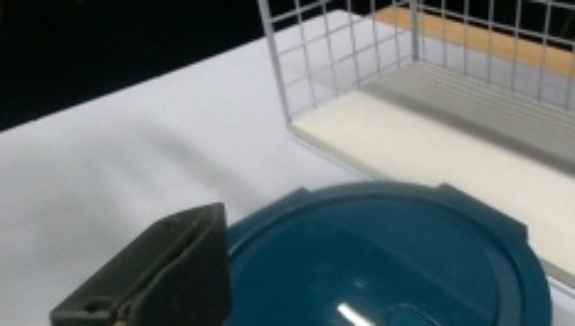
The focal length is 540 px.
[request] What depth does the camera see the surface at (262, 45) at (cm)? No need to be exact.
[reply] About 64 cm.
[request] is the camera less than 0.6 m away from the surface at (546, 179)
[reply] Yes.
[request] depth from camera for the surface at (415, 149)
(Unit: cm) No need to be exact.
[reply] About 39 cm.
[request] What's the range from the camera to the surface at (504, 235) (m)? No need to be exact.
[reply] About 0.22 m.
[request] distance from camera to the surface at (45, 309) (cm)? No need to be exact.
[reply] About 33 cm.
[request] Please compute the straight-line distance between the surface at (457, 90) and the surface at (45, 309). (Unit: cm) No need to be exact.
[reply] About 34 cm.
